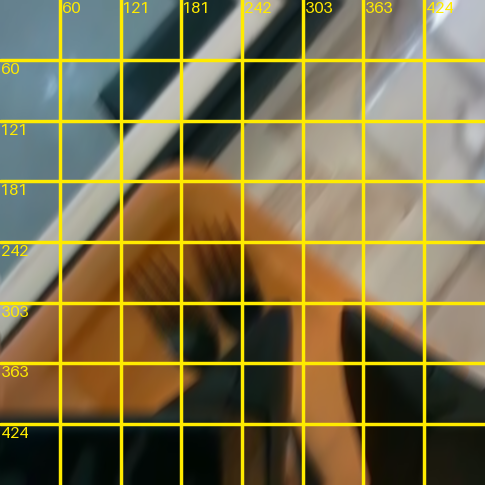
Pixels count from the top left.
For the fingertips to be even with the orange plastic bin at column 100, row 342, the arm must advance 85 millimetres.
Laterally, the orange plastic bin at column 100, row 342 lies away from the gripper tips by 96 millimetres left.
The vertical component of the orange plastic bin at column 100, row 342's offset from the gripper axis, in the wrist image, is 60 millimetres down.
